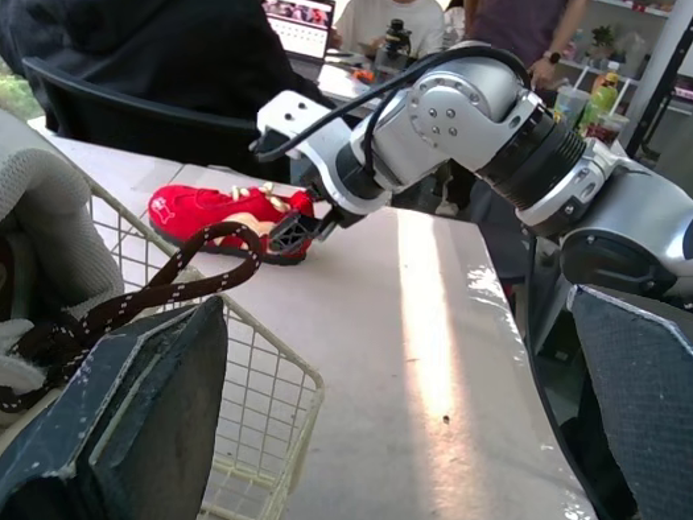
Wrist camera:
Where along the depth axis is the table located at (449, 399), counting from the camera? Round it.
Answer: The depth is 39 cm.
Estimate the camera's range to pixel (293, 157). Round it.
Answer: Estimated at 39 cm.
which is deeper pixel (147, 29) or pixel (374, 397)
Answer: Pixel (147, 29), by depth.
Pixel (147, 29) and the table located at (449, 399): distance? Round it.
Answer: Straight line: 70 cm.
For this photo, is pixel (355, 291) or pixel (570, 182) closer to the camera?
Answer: Pixel (570, 182) is nearer.
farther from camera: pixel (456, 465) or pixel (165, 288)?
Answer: That would be pixel (456, 465).
